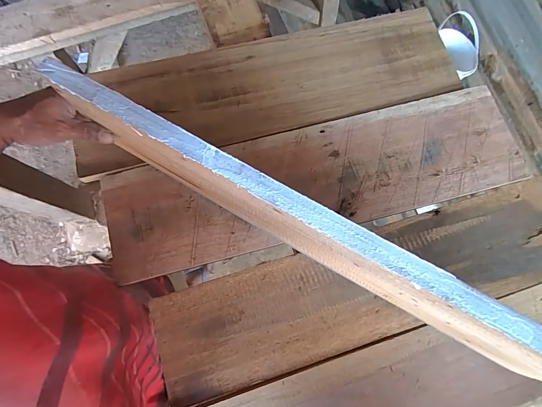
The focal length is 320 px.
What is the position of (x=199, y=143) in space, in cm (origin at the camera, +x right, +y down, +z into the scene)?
(-7.1, -6.0, 31.7)

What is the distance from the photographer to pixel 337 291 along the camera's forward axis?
0.460 metres

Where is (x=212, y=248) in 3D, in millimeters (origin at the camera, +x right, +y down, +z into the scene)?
(-88, 67, 476)

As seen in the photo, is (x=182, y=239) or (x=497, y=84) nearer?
(x=182, y=239)

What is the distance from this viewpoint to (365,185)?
1.639ft

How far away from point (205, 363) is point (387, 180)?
0.383 meters

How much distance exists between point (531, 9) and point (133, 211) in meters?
1.573

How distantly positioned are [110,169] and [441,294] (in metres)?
0.484

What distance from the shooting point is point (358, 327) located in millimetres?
448

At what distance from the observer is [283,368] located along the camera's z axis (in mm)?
432

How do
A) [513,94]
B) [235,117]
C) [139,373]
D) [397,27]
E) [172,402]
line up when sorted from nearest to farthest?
[139,373] < [172,402] < [235,117] < [397,27] < [513,94]

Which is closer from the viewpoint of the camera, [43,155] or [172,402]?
[172,402]

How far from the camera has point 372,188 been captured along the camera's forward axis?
49.9cm

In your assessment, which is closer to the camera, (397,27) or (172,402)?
(172,402)

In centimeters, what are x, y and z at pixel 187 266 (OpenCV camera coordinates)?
(-12.4, 9.4, 47.2)

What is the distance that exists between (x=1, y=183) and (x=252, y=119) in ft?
2.542

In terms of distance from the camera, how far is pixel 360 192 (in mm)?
498

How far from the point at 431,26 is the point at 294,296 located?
548 millimetres

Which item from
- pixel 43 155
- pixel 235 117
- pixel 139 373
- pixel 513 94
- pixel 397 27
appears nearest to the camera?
pixel 139 373

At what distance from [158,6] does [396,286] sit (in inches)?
27.91

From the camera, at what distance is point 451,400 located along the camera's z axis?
428 millimetres

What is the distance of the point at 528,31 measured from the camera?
46.62 inches

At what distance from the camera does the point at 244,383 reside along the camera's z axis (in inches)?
16.85
